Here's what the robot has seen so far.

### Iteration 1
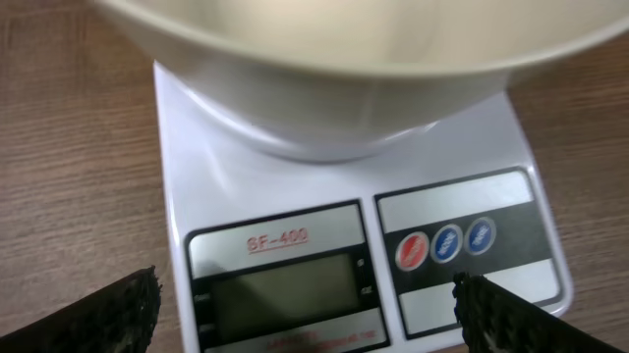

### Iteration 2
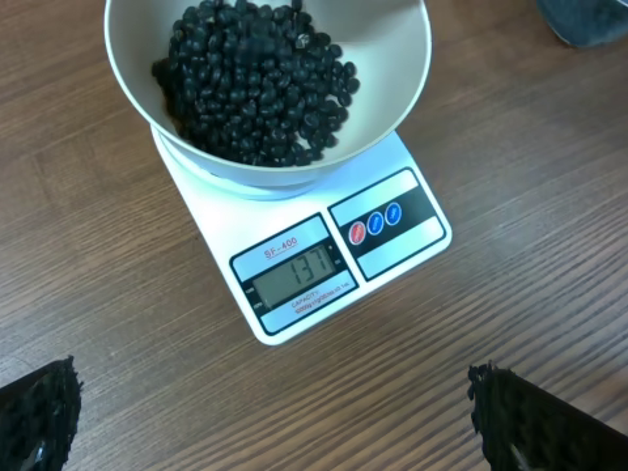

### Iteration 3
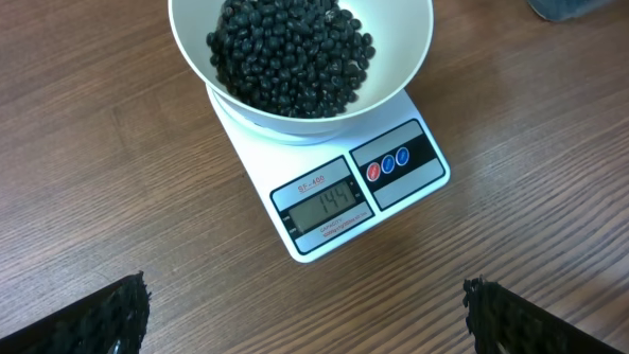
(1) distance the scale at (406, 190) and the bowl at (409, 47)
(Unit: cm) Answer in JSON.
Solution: {"result_cm": 11.1}
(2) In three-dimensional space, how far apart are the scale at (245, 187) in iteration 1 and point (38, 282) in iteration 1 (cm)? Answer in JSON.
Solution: {"result_cm": 9.6}
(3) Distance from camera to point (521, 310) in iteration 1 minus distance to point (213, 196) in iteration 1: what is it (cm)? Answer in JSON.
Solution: {"result_cm": -4.9}
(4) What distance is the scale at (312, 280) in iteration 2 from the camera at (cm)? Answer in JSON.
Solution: {"result_cm": 27.3}
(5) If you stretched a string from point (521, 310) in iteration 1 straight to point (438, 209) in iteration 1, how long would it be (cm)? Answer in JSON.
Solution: {"result_cm": 5.7}
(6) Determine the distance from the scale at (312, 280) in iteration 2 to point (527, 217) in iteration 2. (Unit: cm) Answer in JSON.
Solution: {"result_cm": 17.7}
